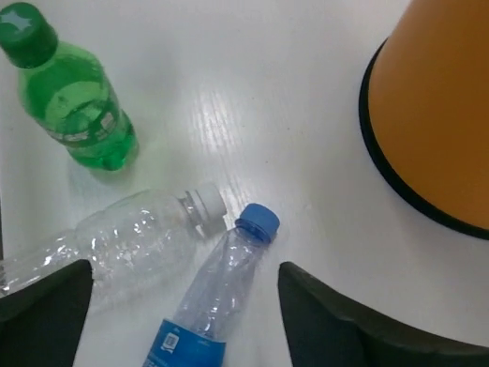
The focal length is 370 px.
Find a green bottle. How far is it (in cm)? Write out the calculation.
Location: (65, 89)
Endpoints: (33, 117), (93, 55)
Size in the image = √((93 − 33)² + (117 − 55)²) = 86 px
Real size ≈ 5.8 cm
Distance = focal length × real size ÷ size in the image = 370 × 5.8 ÷ 86 = 25.0 cm
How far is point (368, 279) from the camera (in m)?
0.301
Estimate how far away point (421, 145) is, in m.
0.266
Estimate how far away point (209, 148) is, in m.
0.341
